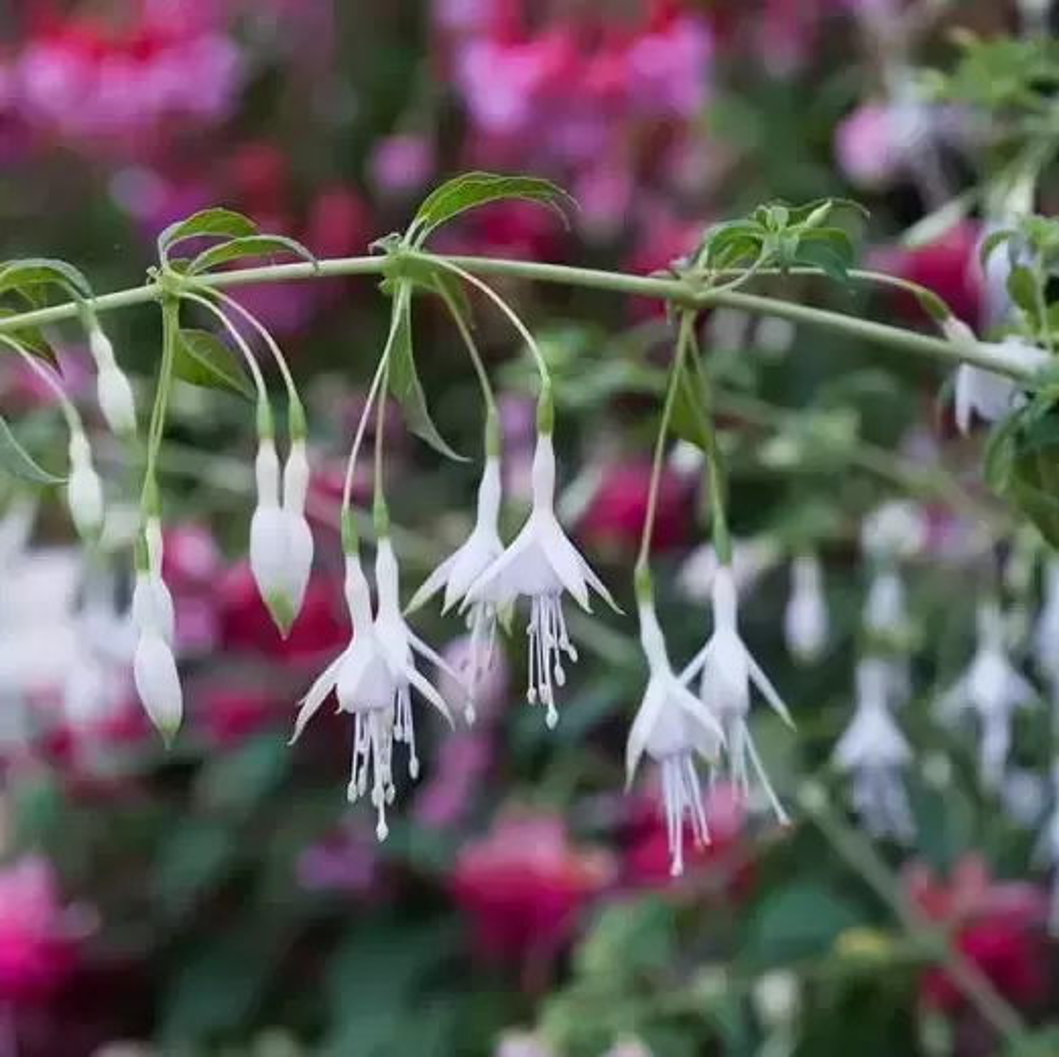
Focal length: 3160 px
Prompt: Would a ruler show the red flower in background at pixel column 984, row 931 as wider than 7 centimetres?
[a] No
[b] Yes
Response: a

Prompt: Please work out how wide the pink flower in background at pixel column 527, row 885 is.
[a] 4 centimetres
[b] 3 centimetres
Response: a

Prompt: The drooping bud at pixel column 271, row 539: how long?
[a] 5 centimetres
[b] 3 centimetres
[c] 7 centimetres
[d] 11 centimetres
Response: b

